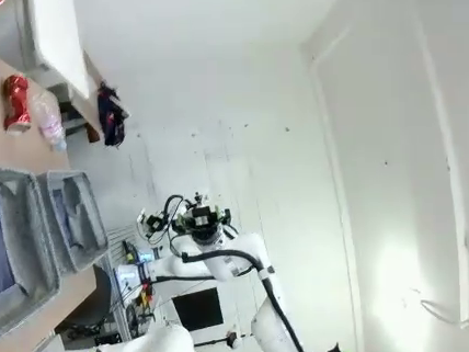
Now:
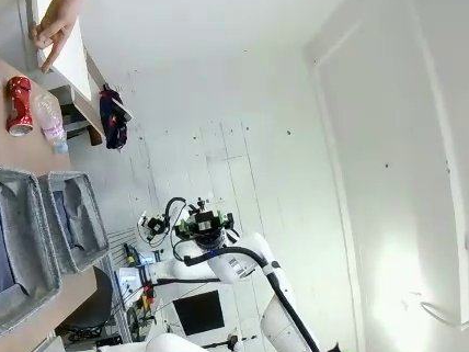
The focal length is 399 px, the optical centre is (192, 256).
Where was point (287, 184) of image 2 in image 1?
[286, 182]
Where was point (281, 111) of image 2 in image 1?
[279, 108]
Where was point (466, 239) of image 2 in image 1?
[465, 237]
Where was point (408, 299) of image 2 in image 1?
[407, 297]
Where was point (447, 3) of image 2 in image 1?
[447, 1]
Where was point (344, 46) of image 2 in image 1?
[343, 43]
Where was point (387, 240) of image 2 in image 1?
[386, 238]
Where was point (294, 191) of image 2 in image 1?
[292, 188]
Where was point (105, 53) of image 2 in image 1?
[103, 50]
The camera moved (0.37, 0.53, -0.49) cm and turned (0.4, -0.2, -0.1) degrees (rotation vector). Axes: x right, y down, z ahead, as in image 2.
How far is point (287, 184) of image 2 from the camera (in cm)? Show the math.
In image 1: (286, 182)
Lens distortion: small
Corrected for the turn = (286, 182) rotated by (-0.4, 0.2, 0.1) degrees = (287, 185)
Shift in y = 185 - 184 = 1 px, too small to triangulate
Depth by eye: about 348.8 cm
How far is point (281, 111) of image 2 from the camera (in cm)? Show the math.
In image 1: (279, 108)
Lens distortion: too large to triangulate
Depth by eye: about 340.8 cm
